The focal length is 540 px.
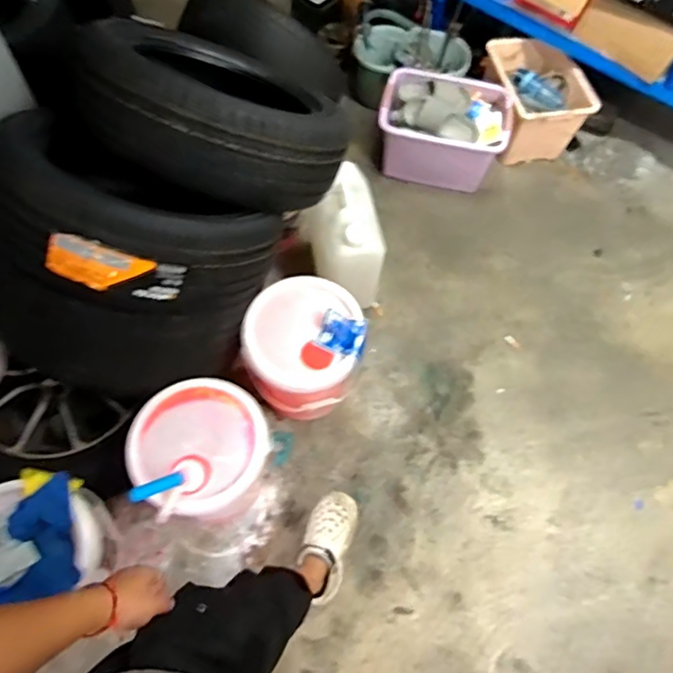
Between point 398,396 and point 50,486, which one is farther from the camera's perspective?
point 398,396

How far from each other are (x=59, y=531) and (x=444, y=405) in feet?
3.519

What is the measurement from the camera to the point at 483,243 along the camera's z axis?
1960mm

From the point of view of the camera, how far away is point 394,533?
4.786 ft

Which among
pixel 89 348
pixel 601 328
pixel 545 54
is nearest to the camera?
pixel 89 348

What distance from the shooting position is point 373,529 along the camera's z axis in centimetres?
146.8

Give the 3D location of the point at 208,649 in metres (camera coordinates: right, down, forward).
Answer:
(-0.155, 0.378, 0.652)

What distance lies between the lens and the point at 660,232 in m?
2.002

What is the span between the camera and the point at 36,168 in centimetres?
109.6

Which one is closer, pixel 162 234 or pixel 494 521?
pixel 162 234

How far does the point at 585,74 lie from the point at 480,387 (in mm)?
1212

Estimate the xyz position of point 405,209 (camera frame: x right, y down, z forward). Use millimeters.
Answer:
(259, -473, 2018)

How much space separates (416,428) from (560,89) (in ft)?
4.591

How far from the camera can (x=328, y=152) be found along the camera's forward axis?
1.193 metres

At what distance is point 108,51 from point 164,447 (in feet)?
2.562

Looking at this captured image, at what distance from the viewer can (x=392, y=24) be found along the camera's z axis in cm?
194.8

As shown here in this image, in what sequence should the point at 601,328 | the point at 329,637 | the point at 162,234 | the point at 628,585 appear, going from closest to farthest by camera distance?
the point at 162,234
the point at 329,637
the point at 628,585
the point at 601,328

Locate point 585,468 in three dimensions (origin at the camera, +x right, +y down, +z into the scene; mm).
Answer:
(739, 393, 1606)

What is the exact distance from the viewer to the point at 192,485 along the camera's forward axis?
113.0 centimetres

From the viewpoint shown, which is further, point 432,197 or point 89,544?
point 432,197

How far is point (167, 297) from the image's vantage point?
3.489 feet

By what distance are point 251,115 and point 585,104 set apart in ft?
4.653

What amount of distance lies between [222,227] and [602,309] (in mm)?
1383
